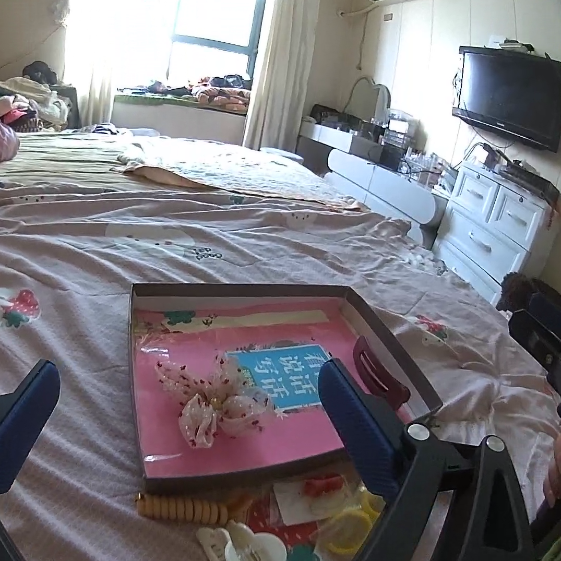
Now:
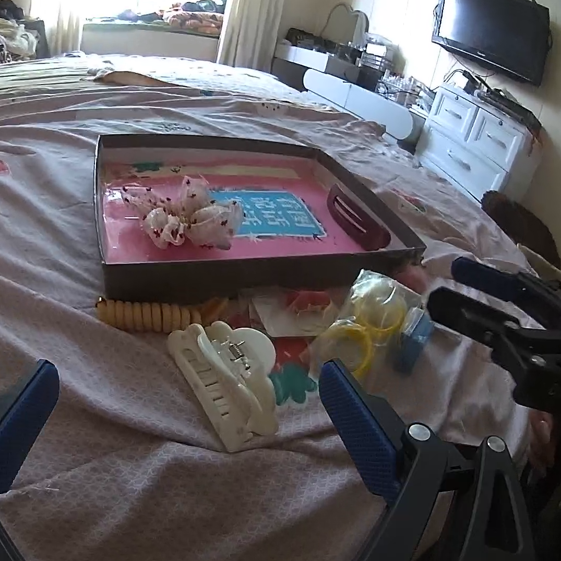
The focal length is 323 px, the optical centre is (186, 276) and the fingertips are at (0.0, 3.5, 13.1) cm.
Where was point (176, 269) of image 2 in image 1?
[208, 478]
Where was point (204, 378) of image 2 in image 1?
out of view
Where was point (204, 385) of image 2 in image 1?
out of view
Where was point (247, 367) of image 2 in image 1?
out of view
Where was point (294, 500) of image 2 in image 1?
out of view
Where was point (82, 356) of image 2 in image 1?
[124, 543]
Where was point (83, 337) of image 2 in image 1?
[124, 527]
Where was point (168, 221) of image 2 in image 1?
[202, 417]
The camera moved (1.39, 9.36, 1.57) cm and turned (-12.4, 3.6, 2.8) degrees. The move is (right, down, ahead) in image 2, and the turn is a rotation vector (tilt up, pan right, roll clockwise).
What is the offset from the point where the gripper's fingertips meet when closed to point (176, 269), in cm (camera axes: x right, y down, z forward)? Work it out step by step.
Same point in image 1: (208, 478)
Lens distortion: too large to triangulate
Depth ~ 18.9 cm
Right of the camera = (x - centre x) * depth / focal length = (176 - 186) * 18.9 / 323 = -0.6 cm
Down from the camera = (y - centre y) * depth / focal length = (269 - 276) * 18.9 / 323 = -0.4 cm
From the fingertips = (right, down, depth) - fingertips = (-0.6, -0.4, 18.9) - (0.0, 3.5, 13.1) = (-0.6, -3.9, 5.8) cm
Between the fingers? no
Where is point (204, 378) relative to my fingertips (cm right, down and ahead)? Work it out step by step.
Same point in image 1: out of view, so can't triangulate
Depth ~ 15.5 cm
Right of the camera ~ 0.9 cm
Down from the camera ~ 5.1 cm
From the fingertips = (right, down, depth) - fingertips = (0.9, 5.1, 15.5) - (0.0, 3.5, 13.1) = (0.9, 1.6, 2.4) cm
Between the fingers? no
